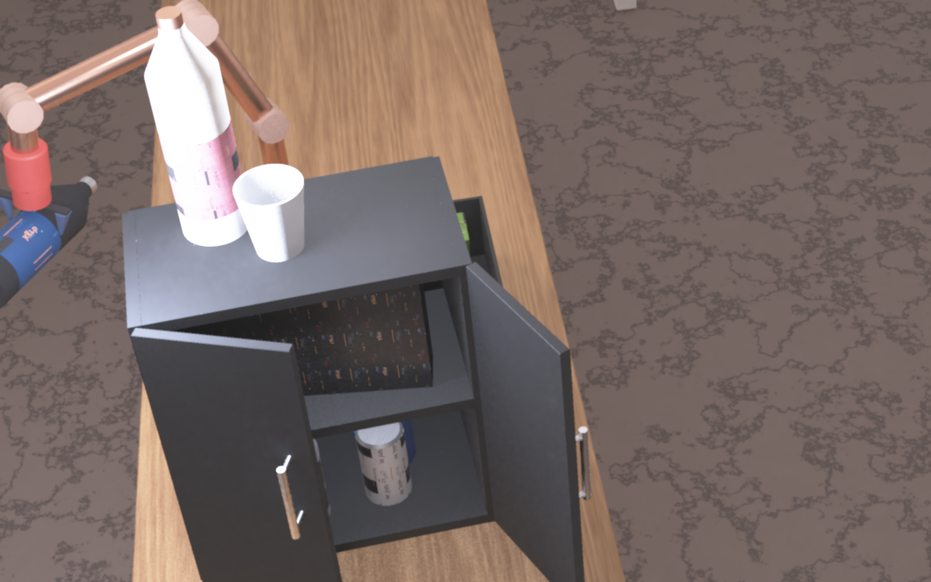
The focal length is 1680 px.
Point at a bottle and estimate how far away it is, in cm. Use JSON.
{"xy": [40, 236], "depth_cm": 263.3}
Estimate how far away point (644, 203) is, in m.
3.93
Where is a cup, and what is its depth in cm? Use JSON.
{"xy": [273, 210], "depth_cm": 200.9}
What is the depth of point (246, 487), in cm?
212.9
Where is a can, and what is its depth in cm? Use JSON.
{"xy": [384, 463], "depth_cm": 229.6}
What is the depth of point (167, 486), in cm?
244.5
